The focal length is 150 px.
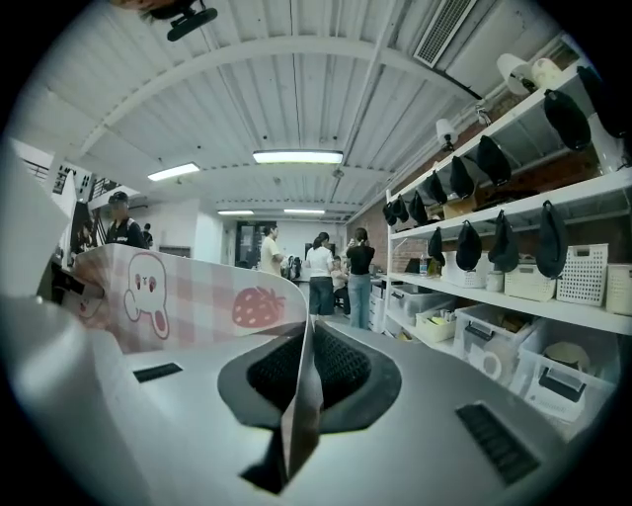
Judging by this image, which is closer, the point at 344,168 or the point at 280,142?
the point at 280,142

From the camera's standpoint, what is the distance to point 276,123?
1.549 m

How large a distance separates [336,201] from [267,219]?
257.4 cm

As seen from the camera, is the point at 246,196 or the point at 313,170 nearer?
the point at 313,170

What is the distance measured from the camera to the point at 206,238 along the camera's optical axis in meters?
4.094

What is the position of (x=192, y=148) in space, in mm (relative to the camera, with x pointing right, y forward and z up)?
(-2000, 1723, 1631)

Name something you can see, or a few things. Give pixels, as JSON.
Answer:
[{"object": "cloth", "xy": [188, 302]}]

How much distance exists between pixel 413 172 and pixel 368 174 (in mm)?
912

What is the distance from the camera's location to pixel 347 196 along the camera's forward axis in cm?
392.4

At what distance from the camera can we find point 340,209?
14.762 feet

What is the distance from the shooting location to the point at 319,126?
163.6 centimetres

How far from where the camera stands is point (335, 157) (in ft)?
5.765

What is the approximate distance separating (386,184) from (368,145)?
0.942 meters

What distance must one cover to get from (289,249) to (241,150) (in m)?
3.601

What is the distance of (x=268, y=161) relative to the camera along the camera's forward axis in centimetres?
183.9

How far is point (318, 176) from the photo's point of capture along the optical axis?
2949mm

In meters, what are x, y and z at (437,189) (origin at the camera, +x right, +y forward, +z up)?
(0.812, 0.797, 0.403)
